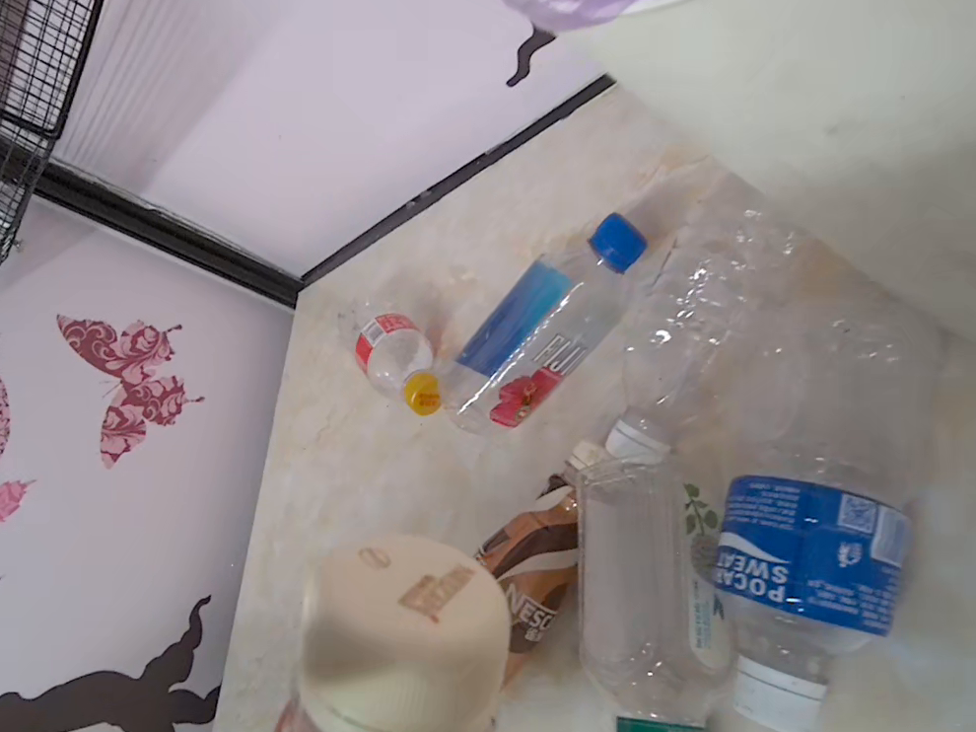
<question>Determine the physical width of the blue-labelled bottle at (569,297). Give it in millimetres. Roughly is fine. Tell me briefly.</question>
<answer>Somewhere near 65 millimetres.</answer>
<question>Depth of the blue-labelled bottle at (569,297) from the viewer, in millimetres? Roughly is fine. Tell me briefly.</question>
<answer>About 427 millimetres.</answer>
